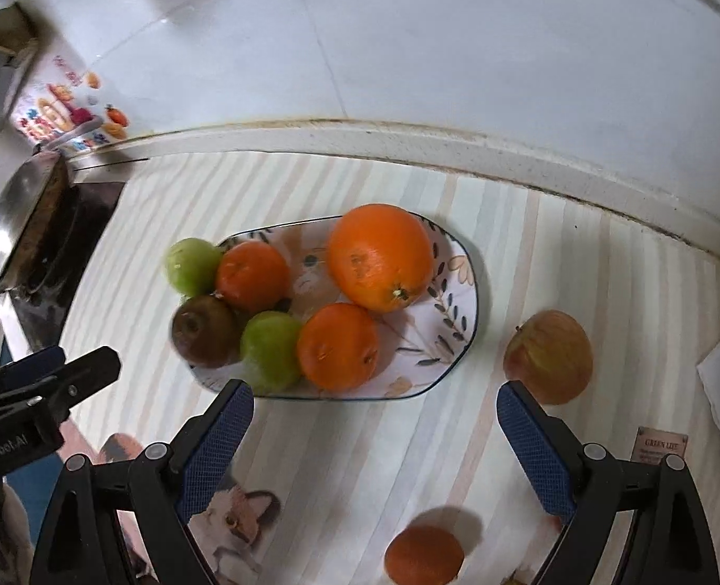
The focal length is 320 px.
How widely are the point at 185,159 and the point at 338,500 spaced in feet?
1.670

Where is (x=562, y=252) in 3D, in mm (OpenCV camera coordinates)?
(184, -36, 253)

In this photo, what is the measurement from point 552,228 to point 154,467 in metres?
0.326

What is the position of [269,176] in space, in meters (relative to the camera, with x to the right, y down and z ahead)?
(-0.111, -0.141, 0.368)

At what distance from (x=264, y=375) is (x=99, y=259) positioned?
0.430 meters

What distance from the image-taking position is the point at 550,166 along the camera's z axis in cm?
25.0

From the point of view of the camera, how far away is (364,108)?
0.943ft

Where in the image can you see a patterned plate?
(452,326)

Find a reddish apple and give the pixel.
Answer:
(548, 357)

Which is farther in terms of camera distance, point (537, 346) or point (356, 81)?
point (356, 81)

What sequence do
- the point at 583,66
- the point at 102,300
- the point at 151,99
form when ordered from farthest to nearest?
the point at 102,300
the point at 151,99
the point at 583,66

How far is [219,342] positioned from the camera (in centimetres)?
24.5

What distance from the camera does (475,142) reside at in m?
0.267

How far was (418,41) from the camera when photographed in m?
0.194

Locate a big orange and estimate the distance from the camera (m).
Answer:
(380, 258), 0.205 m

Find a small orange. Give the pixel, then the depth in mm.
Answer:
(424, 557), 157 mm

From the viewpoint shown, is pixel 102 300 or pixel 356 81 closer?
pixel 356 81

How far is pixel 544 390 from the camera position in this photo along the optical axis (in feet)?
0.586

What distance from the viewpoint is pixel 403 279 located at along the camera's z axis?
0.206m

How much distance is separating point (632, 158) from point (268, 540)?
47.5cm

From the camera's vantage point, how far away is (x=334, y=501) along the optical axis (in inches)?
8.84
